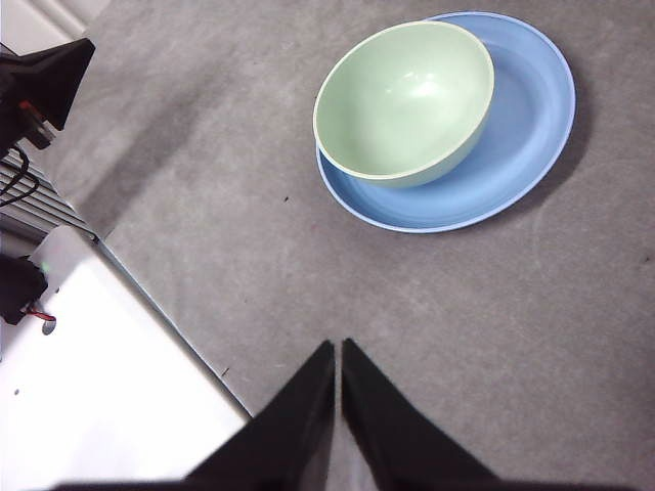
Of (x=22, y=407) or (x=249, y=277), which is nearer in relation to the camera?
(x=249, y=277)

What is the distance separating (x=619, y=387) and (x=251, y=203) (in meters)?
0.32

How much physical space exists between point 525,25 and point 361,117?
143mm

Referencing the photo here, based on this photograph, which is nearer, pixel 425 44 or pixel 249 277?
pixel 425 44

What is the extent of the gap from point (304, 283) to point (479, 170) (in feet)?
0.55

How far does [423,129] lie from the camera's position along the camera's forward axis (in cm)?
38.7

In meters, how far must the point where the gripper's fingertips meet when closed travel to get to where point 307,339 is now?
0.25

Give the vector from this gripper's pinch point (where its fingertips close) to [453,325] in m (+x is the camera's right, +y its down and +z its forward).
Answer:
(0.082, 0.028, 0.200)

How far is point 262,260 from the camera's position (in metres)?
0.41

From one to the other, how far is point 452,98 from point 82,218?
41.8cm

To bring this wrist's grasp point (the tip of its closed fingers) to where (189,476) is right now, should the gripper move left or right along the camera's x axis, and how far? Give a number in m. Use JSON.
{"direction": "left", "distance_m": 0.022}

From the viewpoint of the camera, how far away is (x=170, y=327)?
42.2 cm

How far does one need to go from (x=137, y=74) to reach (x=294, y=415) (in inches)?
24.02

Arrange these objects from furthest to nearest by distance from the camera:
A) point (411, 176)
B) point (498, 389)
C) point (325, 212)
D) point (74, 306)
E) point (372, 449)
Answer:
point (74, 306) > point (325, 212) > point (411, 176) > point (498, 389) > point (372, 449)

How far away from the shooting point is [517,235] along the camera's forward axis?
0.33m

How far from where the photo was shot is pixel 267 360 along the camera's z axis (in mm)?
370

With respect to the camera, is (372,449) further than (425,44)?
No

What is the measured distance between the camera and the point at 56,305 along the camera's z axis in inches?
19.10

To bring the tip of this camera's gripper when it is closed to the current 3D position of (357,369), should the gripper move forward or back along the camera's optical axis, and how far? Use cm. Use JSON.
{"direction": "back", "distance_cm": 2.2}

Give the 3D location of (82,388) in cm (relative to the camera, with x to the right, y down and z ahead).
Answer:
(-23.5, 13.4, 43.1)

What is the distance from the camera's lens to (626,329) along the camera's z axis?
0.927ft

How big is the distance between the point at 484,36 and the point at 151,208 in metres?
0.36

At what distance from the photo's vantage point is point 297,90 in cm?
46.9

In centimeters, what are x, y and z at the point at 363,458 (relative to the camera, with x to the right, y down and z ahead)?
(0.5, 4.0, 8.7)

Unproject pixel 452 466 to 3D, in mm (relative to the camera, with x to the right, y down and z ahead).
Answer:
(17, 33, 68)

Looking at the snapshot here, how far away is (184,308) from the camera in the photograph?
0.42 meters

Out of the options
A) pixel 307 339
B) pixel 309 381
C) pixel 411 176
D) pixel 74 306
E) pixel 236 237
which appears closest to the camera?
pixel 309 381
